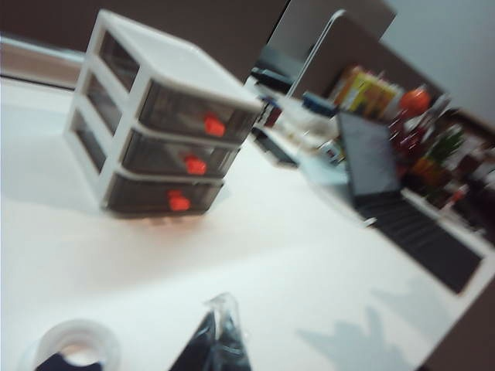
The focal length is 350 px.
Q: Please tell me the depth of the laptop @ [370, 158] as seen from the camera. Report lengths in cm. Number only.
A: 79.6
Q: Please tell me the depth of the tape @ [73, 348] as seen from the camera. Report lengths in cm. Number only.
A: 23.3
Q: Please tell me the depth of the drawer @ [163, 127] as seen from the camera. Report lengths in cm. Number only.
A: 32.7
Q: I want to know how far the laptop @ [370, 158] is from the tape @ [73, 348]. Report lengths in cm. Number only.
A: 70.3
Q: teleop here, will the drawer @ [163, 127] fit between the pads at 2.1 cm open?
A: no
